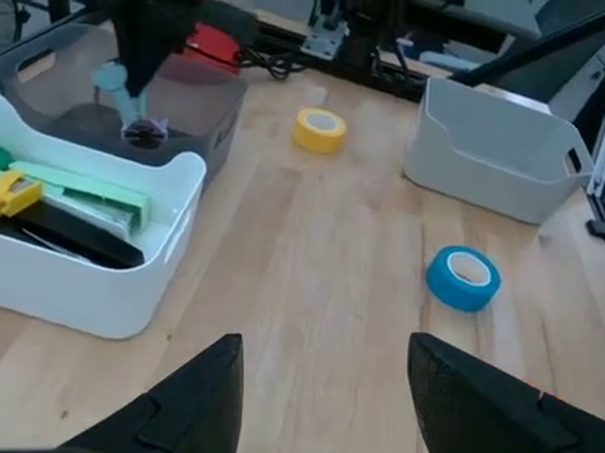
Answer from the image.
Between the grey bin @ x=45, y=70 and the white bin @ x=96, y=299, which is at greater depth?

the grey bin

How wide is the yellow tape @ x=321, y=128, so I know how far to open the claw in cm? No need to be exact.

around 6 cm

Give me the width of the blue tape @ x=462, y=293, please. (in cm) No need to be exact.

around 6 cm

Find the distance between the blue tape @ x=462, y=293 and the grey bin @ x=45, y=70. (in cm) No need to be exact.

around 44 cm

Give me the range from the camera to the yellow tape @ x=321, y=128. (in cm) No need to be exact.

around 55 cm

